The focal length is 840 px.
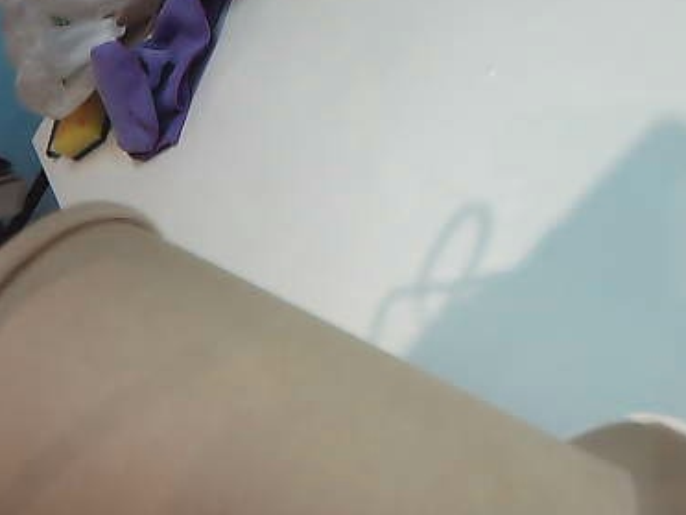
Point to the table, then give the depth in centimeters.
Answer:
(624, 30), 35.4 centimeters

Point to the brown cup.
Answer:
(255,473)

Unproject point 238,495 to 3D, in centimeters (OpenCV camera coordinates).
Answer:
(-1.3, 3.1, 11.0)

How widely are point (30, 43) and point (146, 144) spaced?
7.01 inches

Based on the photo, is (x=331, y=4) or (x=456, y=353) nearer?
(x=456, y=353)

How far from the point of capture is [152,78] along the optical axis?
2.454 ft

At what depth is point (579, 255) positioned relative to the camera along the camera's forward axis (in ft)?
1.062

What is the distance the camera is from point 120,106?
2.439 ft

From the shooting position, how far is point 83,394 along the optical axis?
0.111 m

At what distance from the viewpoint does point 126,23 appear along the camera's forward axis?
79.9cm

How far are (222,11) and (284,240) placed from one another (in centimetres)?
33.0

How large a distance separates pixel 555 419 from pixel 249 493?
0.704 ft

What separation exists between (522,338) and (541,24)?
16.4cm

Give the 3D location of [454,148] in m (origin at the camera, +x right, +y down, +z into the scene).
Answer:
(0.056, -0.055, 0.418)

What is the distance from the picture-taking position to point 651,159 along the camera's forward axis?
314mm

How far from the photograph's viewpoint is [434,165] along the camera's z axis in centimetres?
42.7

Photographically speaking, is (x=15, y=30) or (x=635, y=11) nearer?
(x=635, y=11)

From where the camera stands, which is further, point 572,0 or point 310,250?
point 310,250

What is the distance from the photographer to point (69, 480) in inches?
4.21
